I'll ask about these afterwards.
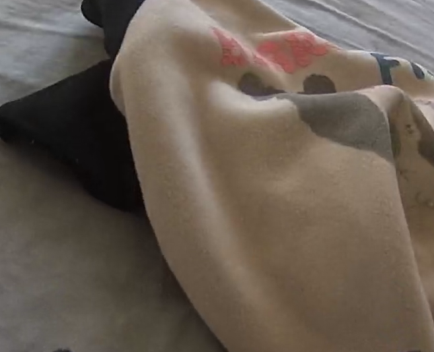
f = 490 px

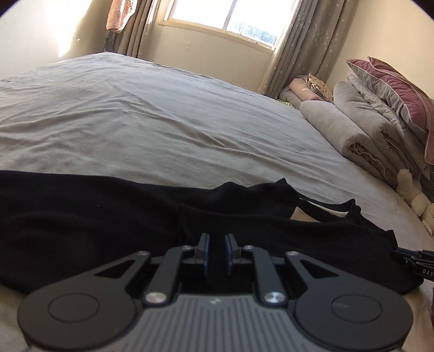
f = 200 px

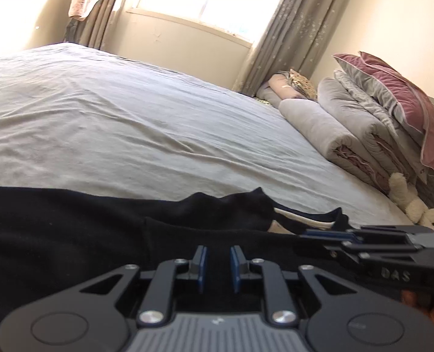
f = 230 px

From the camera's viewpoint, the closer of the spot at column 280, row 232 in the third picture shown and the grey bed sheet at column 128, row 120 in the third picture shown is the spot at column 280, row 232 in the third picture shown.
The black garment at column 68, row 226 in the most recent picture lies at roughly 13.5 cm from the camera.
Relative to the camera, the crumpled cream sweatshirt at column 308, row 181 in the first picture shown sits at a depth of 18.3 cm.
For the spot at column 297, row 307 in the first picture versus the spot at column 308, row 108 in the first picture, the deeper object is the spot at column 308, row 108 in the first picture.
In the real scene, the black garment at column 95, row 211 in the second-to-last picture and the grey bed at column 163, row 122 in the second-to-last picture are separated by 23.7 cm, point to point.
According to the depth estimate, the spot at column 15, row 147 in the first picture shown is 22.2 cm from the camera.
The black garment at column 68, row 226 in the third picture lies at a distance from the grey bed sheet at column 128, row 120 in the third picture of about 23.8 cm.
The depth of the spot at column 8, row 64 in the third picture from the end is 25.7 cm.
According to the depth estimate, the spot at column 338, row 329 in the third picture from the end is 17.1 cm from the camera.
